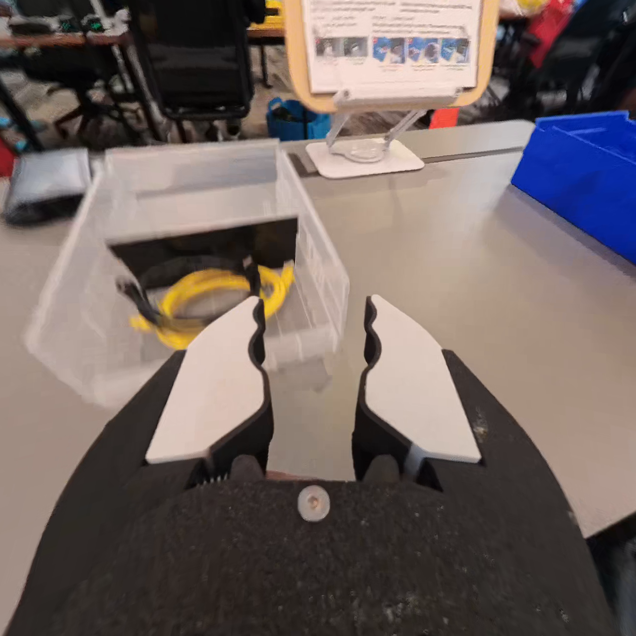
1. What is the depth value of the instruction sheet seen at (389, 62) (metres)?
0.406 m.
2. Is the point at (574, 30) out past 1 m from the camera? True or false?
True.
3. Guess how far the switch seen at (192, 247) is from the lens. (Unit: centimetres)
29.3 cm.
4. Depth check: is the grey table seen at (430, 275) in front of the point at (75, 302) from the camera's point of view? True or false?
False.
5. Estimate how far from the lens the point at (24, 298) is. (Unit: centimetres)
31.6 cm.
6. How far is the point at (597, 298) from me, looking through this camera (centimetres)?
33.8 cm.
